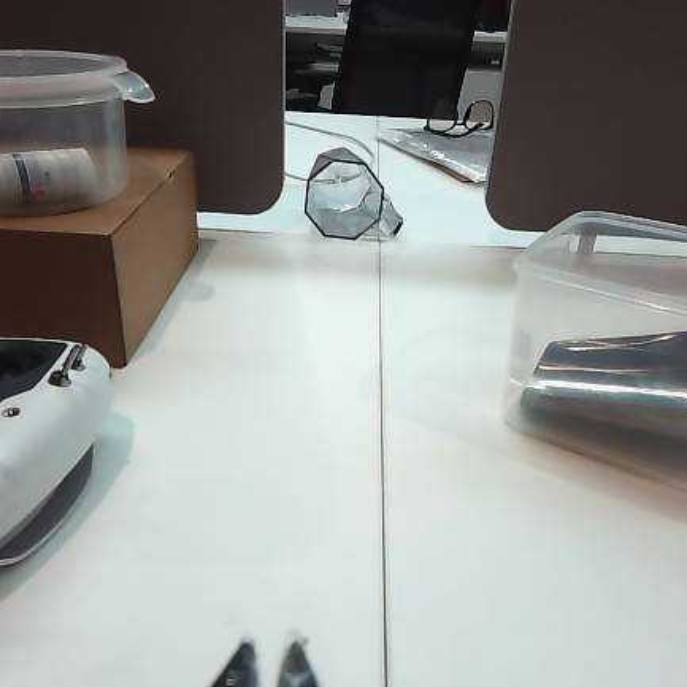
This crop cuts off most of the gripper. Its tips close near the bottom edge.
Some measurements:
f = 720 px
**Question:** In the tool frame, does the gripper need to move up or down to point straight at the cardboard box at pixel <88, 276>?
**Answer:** down

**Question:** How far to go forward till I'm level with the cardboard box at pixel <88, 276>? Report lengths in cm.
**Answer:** approx. 36 cm

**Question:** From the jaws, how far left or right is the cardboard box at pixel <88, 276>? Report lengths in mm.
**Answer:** left 154 mm

